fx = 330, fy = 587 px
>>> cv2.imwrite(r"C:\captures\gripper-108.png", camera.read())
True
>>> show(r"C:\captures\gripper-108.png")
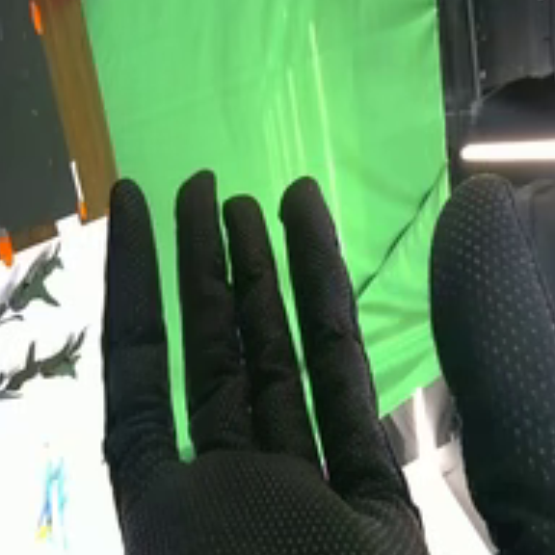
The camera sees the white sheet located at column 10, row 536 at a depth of 19.8 cm.
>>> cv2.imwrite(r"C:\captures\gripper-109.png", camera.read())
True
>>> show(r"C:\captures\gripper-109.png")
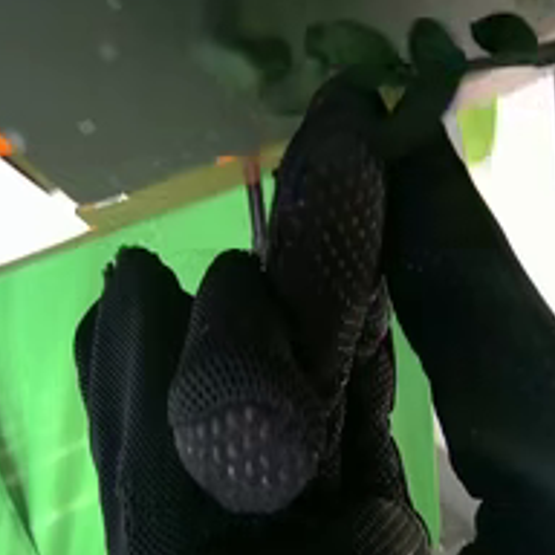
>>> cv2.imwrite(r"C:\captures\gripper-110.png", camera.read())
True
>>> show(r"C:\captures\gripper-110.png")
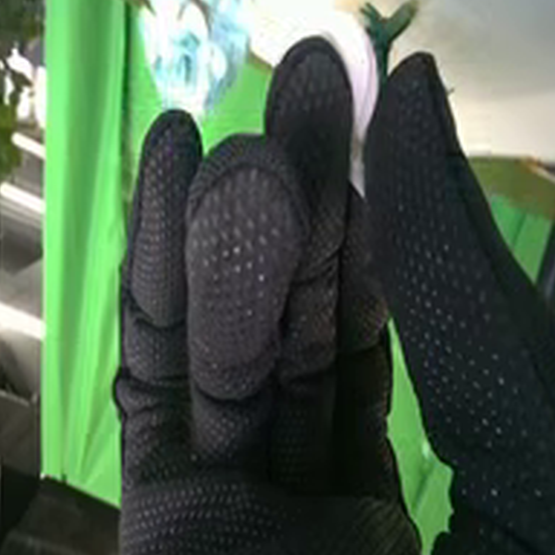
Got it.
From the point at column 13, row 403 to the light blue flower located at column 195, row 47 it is 327.7 cm.
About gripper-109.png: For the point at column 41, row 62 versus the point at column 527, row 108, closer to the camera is the point at column 41, row 62.
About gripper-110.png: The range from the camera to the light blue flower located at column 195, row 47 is 12.7 cm.
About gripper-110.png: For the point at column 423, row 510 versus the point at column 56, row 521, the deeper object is the point at column 56, row 521.
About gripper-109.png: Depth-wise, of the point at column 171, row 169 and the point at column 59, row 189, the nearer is the point at column 59, row 189.
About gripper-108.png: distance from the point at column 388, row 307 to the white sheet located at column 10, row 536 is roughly 135.8 cm
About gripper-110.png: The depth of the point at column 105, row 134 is 109.0 cm.
